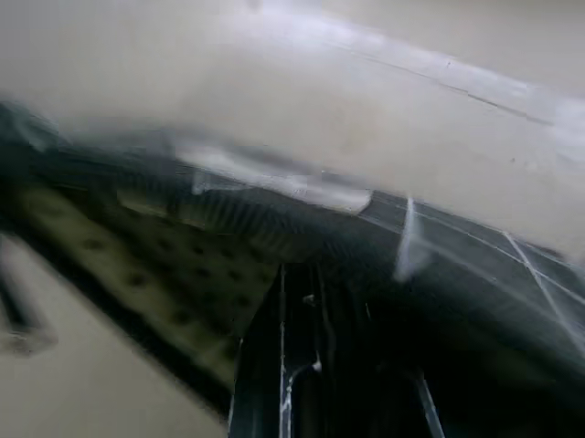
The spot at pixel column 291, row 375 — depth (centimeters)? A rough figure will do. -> 6 cm.
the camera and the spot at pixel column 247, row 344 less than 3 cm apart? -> No.
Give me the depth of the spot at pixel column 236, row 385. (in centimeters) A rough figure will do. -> 6 cm.
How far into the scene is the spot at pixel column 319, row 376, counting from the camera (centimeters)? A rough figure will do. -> 6 cm.
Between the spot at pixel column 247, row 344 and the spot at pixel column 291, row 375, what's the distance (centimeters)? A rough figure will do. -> 1 cm.
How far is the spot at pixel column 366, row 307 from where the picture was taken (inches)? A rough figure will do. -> 3 in.
